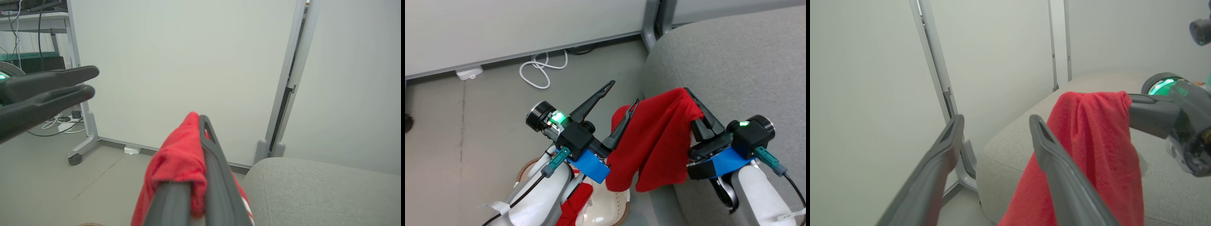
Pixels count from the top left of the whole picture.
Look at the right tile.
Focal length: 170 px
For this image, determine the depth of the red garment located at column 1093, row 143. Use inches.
5.6 inches

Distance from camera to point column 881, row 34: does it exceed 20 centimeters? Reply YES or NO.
YES

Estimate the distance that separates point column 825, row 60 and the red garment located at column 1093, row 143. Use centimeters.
62.6 centimeters

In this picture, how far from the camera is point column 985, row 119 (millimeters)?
907 millimeters

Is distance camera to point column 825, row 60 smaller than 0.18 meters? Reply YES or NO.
NO

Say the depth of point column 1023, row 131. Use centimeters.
55.1 centimeters

